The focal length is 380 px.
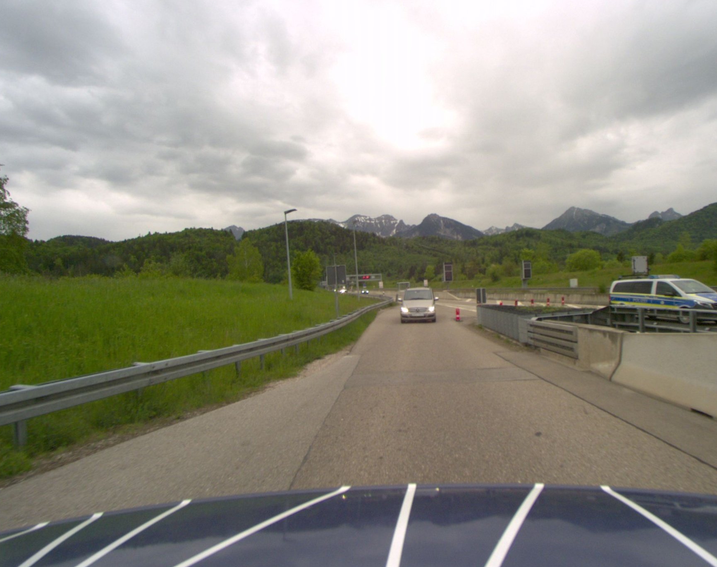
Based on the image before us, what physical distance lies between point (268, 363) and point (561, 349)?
21.9 feet

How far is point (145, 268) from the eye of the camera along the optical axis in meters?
36.4

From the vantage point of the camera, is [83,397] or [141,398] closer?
[83,397]

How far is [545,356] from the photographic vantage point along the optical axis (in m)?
8.48

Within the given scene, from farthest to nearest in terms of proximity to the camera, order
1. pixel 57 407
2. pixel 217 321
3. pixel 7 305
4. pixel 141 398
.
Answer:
1. pixel 217 321
2. pixel 7 305
3. pixel 141 398
4. pixel 57 407

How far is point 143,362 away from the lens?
26.5 ft

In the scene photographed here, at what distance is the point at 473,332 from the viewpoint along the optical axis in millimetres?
15193

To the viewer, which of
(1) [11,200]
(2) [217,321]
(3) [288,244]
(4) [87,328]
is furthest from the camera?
(1) [11,200]

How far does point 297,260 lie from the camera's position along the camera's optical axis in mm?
53073

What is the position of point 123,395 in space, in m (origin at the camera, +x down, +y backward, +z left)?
(1.41, -5.16, 2.87)

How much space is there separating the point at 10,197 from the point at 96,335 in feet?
108

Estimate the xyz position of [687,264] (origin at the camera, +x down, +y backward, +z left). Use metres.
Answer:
(-2.72, -46.60, -46.18)

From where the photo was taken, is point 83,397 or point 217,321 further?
point 217,321

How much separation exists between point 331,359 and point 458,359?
143 inches

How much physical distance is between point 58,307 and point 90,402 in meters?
7.60

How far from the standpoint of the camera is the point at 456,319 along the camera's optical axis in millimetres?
19616

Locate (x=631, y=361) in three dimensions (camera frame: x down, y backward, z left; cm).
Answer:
(122, -527, -428)

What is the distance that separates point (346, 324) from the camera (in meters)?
15.3

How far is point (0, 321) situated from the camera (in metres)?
8.55

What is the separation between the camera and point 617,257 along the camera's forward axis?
215ft

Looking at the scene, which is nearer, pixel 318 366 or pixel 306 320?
pixel 318 366

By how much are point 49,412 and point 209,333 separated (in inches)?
284

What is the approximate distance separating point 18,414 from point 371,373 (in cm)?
550
